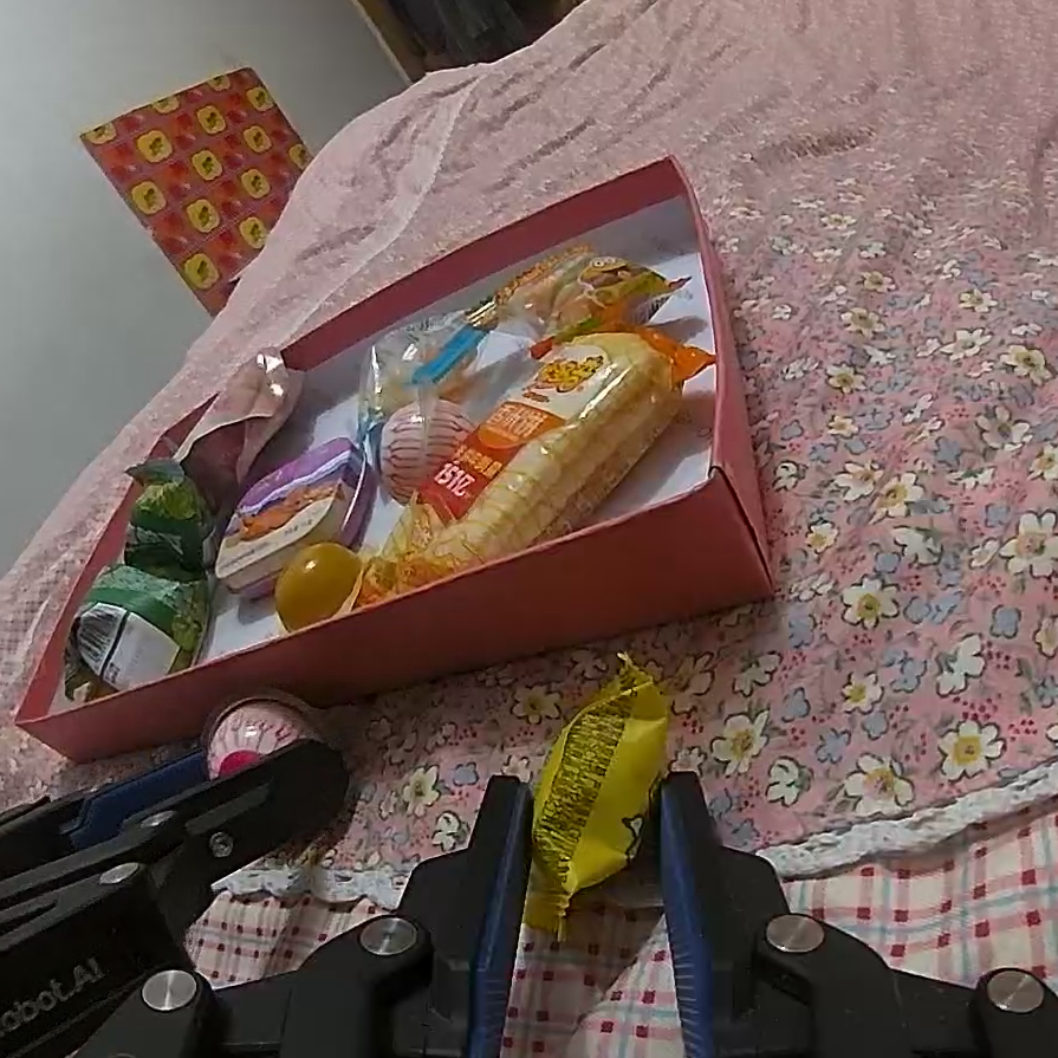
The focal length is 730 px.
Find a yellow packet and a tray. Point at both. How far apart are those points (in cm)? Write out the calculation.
Yellow packet: at (601, 781), depth ≈ 11.2 cm
Tray: at (737, 480), depth ≈ 12.1 cm
Gap across the image ≈ 5.4 cm
Depth gap = 12.1 - 11.2 = 0.9 cm
Total distance = √(gap across the image² + depth gap²) = √(5.4² + 0.9²) = 5.5 cm
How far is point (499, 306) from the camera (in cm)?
21.7
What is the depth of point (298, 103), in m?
2.015
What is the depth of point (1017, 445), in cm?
12.1
